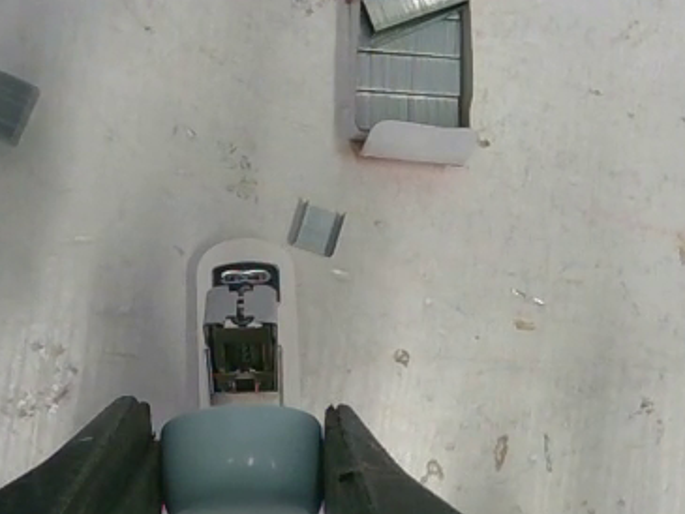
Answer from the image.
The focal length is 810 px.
Depth reading at the point at <36, 316>?
Answer: 0.235 meters
When you look at this picture and think about how far things are from the camera, which would you say is nearer, the point at <243, 346> or the point at <383, 47>?
Answer: the point at <243, 346>
Looking at this photo, what's the depth of the point at <533, 120>?
Answer: 0.286 meters
Who's farther from the camera here, the point at <567, 90> or the point at <106, 181>?
Answer: the point at <567, 90>
Depth to the point at <573, 302>, please.
Answer: 0.279 meters
